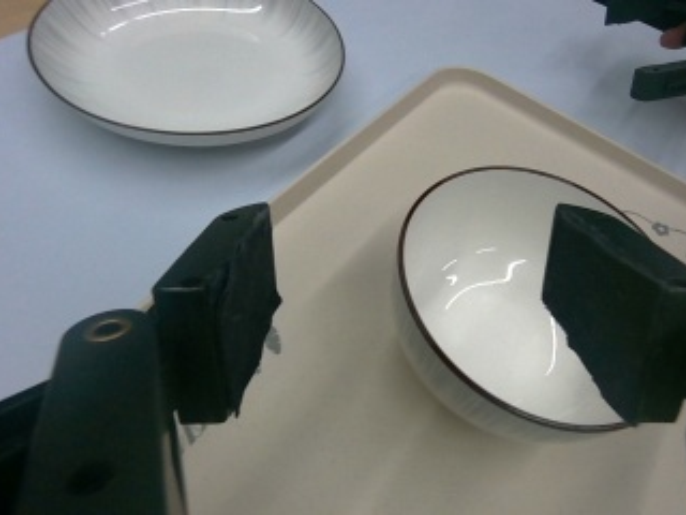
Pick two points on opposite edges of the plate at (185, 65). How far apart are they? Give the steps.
True size: about 16.6 cm
Edges: (37, 74), (341, 74)
Apparent size = 341 - 37 = 304 px
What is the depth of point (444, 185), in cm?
19.8
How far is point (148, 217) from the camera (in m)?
0.24
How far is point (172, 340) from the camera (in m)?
0.07
